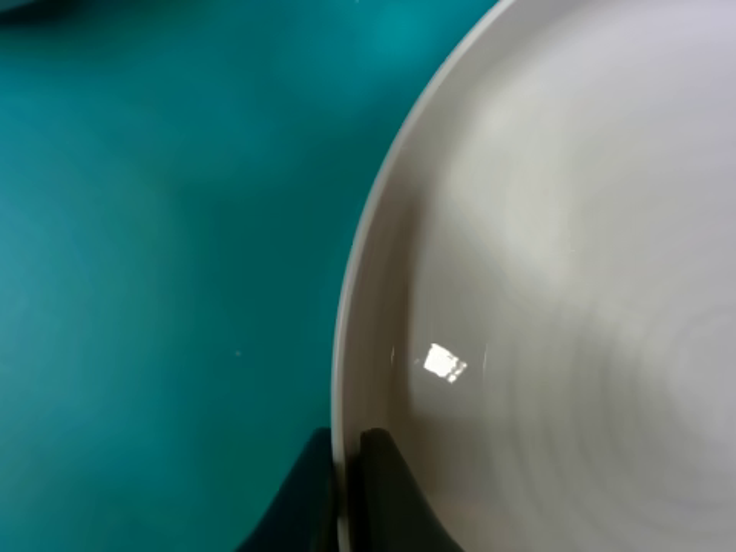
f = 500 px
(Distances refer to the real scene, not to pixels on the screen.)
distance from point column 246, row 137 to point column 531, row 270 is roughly 7 cm
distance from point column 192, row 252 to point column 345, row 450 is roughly 5 cm
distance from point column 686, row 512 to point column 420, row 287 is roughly 8 cm
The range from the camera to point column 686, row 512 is 12 cm.
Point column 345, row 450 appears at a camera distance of 10 cm.
